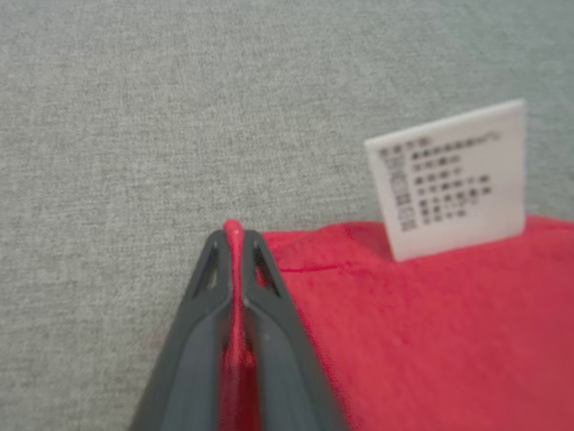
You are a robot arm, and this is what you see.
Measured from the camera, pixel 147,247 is 0.098 meters away.
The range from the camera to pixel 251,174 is 0.111 meters.
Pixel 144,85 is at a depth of 0.124 meters.
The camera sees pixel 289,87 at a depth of 0.130 meters.
